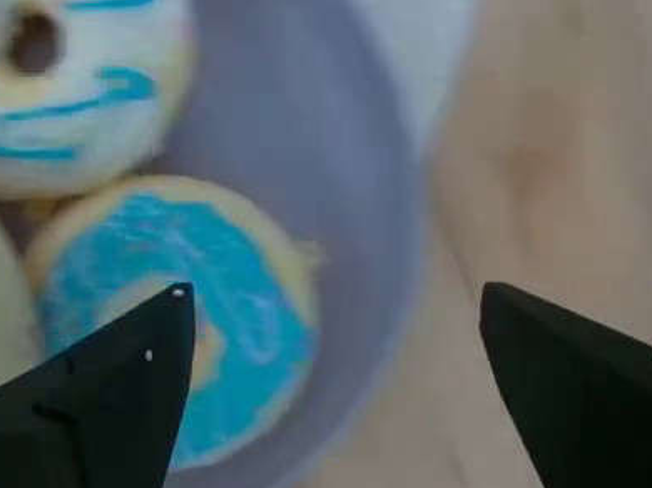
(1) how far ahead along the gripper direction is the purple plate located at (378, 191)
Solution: 1.9 in
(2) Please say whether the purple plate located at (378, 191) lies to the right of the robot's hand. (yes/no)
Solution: yes
